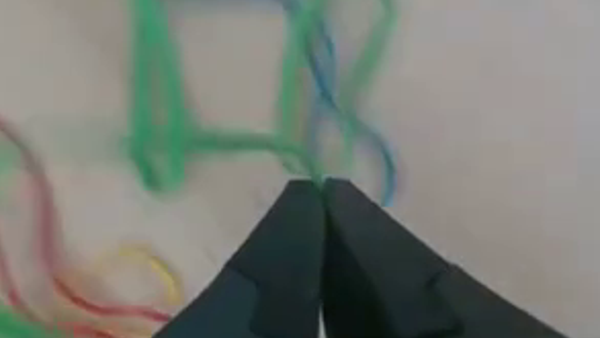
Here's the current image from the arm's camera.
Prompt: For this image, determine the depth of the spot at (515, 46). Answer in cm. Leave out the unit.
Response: 20.8

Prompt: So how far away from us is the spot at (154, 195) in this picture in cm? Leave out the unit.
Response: 22.0

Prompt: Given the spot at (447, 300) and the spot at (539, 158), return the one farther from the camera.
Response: spot at (539, 158)

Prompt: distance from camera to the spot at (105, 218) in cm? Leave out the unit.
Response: 22.2

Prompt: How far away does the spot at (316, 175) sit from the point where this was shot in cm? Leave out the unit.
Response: 21.4

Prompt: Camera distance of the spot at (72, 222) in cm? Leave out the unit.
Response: 22.3

